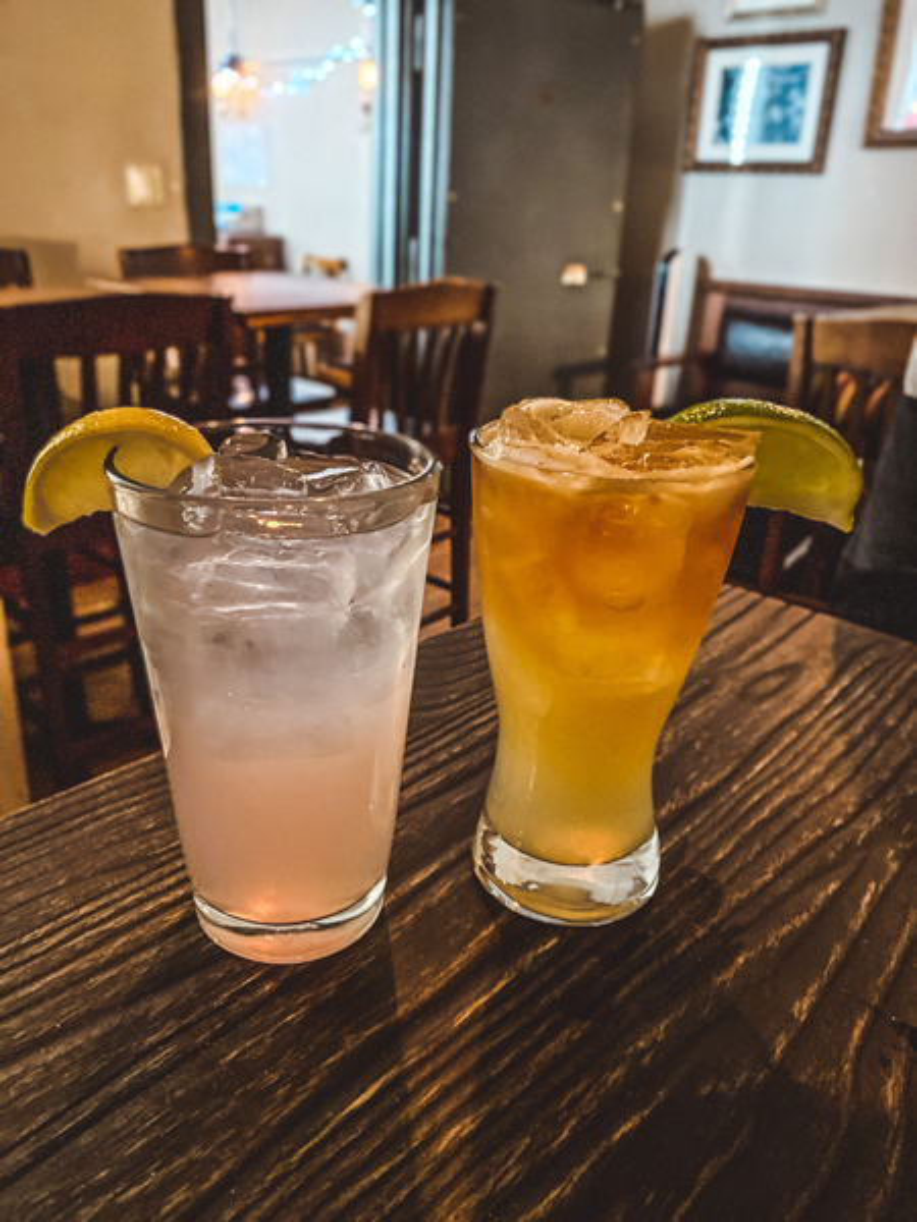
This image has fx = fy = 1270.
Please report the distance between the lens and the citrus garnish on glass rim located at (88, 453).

14.1 inches

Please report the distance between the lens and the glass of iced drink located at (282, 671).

13.3 inches

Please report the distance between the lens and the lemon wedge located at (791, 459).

15.1 inches

